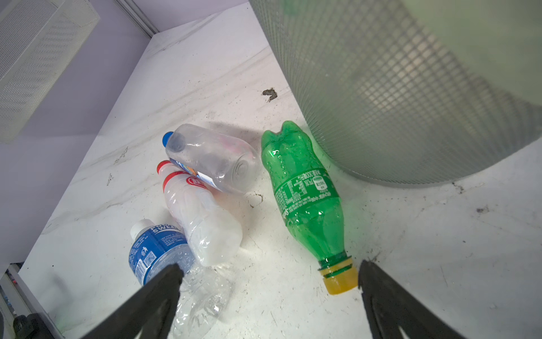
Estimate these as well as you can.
The green bottle at column 305, row 199 lies ahead of the gripper tips, along the gripper axis, by 7.7 centimetres.
The side of the gripper that the green bottle at column 305, row 199 is on is the right.
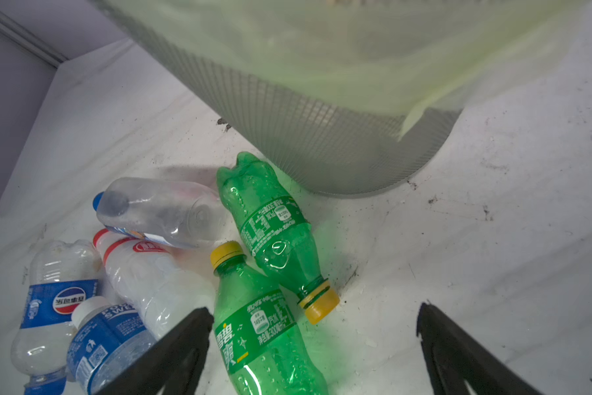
The Pepsi bottle at column 58, row 300 lies ahead of the gripper tips, along the gripper axis, by 10.6 centimetres.
The side of the gripper that the blue-labelled bottle at column 106, row 338 is on is the left.
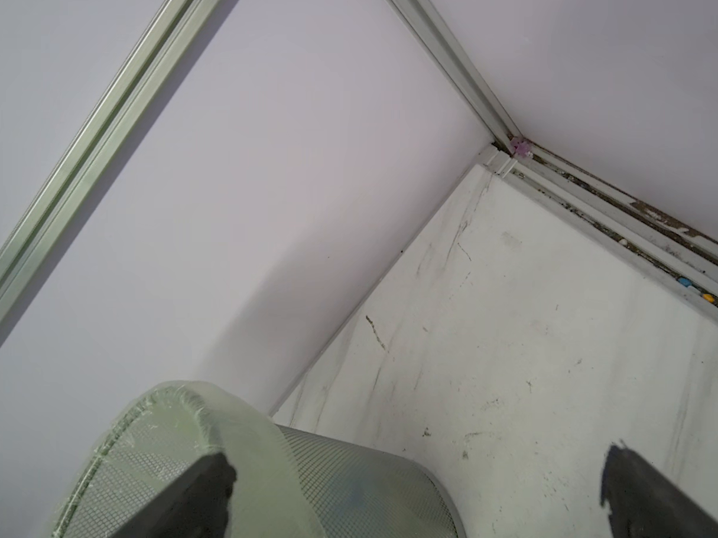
The bin at column 343, row 516 lies ahead of the gripper tips, along the gripper axis, by 11.2 centimetres.
The side of the gripper that the bin at column 343, row 516 is on is the left.
